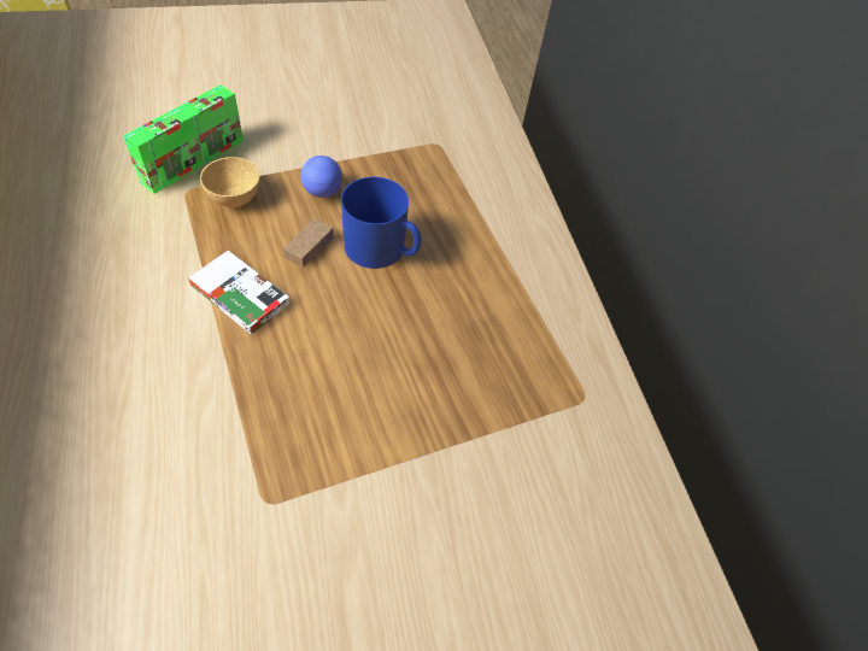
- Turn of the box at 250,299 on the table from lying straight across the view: 39 deg
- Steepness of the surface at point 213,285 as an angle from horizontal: 0 deg
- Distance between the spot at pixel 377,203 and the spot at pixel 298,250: 138 millimetres
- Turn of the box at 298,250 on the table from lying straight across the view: 59 deg
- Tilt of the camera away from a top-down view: 36 deg
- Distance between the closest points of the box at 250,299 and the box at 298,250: 53 millimetres
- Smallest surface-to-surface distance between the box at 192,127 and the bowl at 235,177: 48 millimetres
